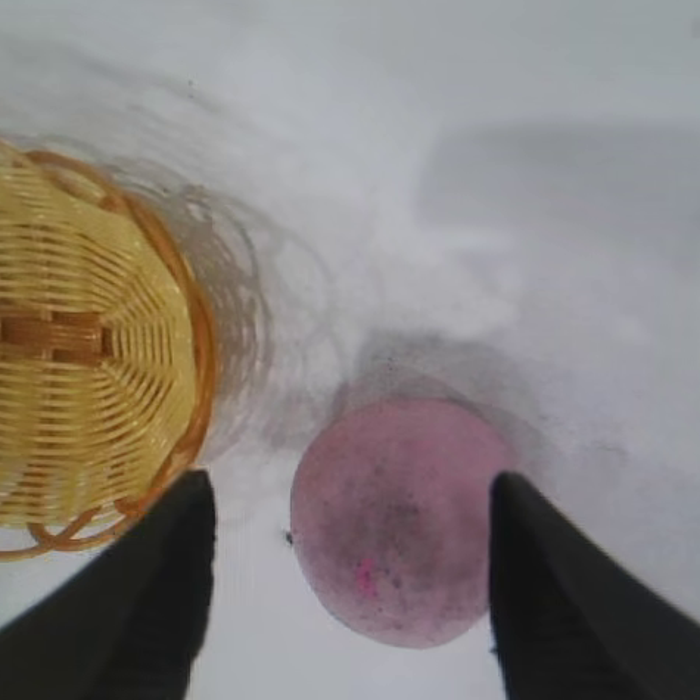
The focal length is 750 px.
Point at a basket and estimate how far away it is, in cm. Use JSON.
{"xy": [47, 342], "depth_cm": 23.8}
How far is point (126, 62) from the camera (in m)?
0.239
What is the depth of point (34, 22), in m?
0.246
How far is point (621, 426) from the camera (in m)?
0.206
